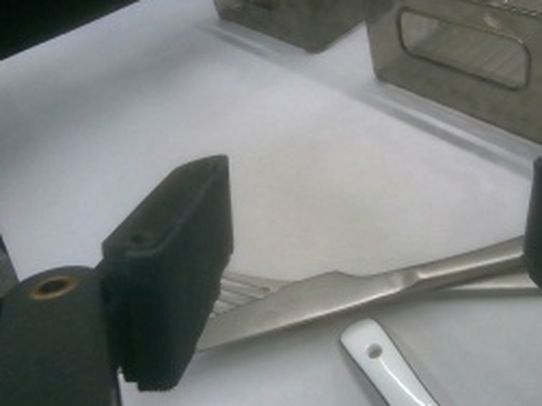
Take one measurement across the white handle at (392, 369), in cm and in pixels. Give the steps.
Real size ≈ 1.4 cm
Edges: (374, 384), (405, 360)
Size in pixels = √((405 - 374)² + (384 - 360)²) = 39 px
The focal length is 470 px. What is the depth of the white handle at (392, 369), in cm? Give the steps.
Depth = focal length · real size / size in pixels = 470 · 1.4 / 39 = 16.9 cm
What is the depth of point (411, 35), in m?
0.28
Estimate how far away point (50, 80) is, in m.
0.43
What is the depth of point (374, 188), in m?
0.26
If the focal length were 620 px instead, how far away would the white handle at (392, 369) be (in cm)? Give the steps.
Depth = focal length · real size / size in pixels = 620 · 1.4 / 39 = 22.3 cm
